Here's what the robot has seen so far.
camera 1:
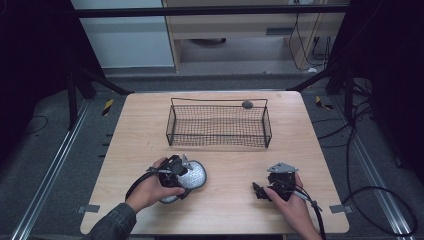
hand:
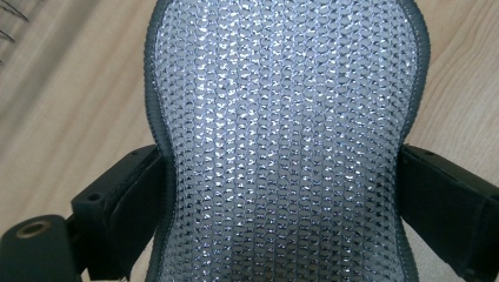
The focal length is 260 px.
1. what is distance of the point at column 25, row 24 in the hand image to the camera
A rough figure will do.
The distance from the camera to the point at column 25, row 24 in the hand image is 6 inches.
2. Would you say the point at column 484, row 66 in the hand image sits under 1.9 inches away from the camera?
nope
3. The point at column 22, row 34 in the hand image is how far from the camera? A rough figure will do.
The point at column 22, row 34 in the hand image has a depth from the camera of 6 inches.
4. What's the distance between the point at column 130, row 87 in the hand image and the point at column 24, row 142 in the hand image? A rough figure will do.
The point at column 130, row 87 in the hand image and the point at column 24, row 142 in the hand image sit about 3 inches from each other.
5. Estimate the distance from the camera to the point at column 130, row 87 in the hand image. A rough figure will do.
Looking through the camera, the point at column 130, row 87 in the hand image is about 5 inches away.
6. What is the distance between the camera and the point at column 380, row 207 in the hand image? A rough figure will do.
The point at column 380, row 207 in the hand image sits 3 inches from the camera.
